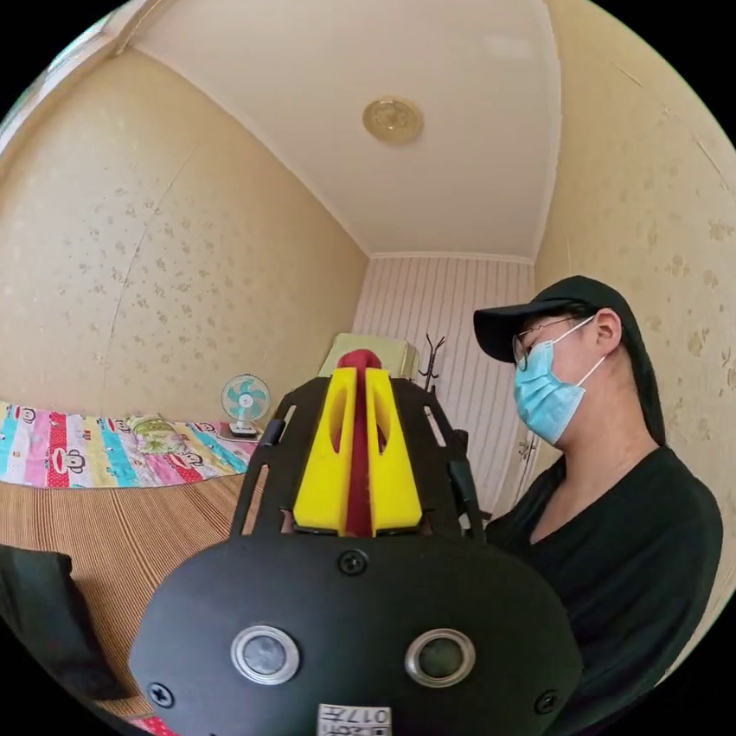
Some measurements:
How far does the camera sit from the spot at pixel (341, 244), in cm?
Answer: around 319.0 cm
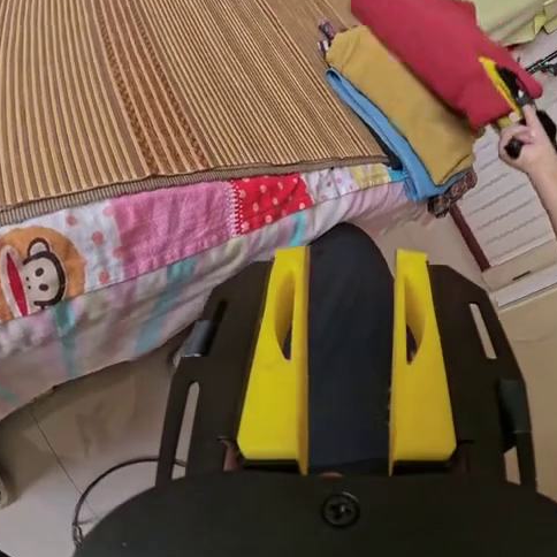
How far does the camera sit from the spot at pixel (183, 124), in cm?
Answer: around 40.7 cm
